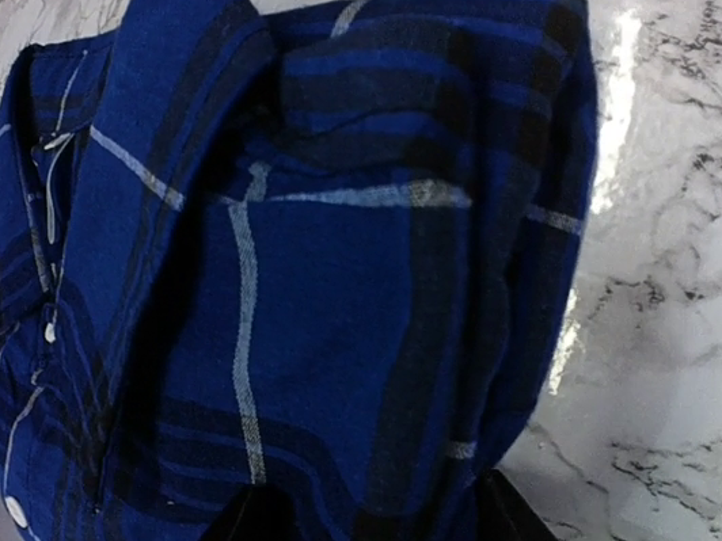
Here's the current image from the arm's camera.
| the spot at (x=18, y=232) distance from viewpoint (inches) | 5.4 |
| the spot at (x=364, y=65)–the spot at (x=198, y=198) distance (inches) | 1.5 |
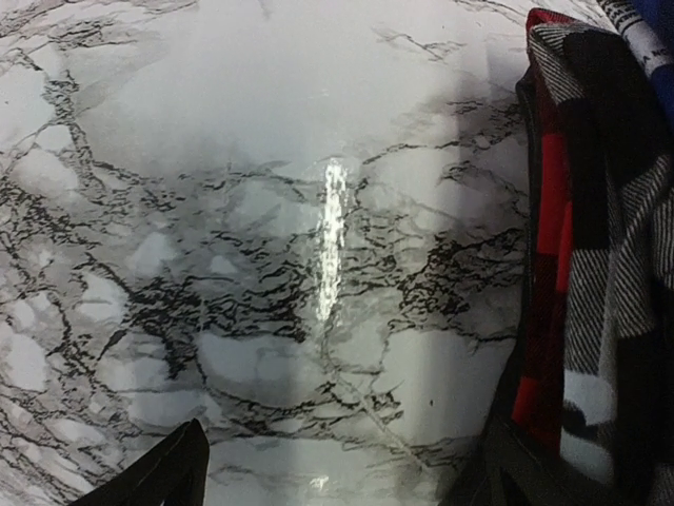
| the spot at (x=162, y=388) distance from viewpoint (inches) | 3.9 |
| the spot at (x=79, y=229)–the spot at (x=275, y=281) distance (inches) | 2.7 |
